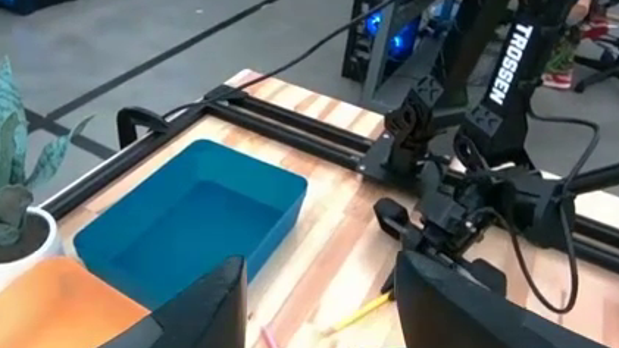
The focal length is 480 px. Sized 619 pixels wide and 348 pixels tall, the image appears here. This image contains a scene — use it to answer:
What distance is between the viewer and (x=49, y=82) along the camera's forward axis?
7.819ft

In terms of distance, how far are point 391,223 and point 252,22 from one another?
2.88 metres

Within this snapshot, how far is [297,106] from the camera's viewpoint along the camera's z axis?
3.036ft

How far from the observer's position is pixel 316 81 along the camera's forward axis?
271.7 cm

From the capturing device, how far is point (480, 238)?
0.61 meters

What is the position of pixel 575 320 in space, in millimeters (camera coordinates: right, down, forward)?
(326, 181, 599)

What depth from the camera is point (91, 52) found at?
106.02 inches

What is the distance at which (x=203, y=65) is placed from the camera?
269.7 centimetres

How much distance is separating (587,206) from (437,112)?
33.5 cm

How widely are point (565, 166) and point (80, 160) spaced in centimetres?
218.1

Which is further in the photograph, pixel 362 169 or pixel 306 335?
pixel 362 169

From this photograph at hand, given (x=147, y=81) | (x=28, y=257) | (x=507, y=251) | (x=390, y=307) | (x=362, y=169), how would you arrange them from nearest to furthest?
(x=28, y=257) → (x=390, y=307) → (x=507, y=251) → (x=362, y=169) → (x=147, y=81)

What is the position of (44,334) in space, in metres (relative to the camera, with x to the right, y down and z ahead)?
(-0.284, 0.172, 0.483)

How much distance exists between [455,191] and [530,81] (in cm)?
14.8

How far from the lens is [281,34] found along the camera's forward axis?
313.7cm

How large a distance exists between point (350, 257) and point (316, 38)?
8.907 feet

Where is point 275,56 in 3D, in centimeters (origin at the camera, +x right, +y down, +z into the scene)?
(-20.9, -70.3, 287.6)

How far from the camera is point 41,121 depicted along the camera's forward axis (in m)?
2.12

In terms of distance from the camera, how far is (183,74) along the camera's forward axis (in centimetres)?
259.5

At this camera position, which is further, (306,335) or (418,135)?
(418,135)

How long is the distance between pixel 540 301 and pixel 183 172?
19.90 inches

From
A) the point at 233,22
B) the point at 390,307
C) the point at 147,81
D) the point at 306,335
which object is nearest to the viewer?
the point at 306,335

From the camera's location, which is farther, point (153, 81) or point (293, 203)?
point (153, 81)
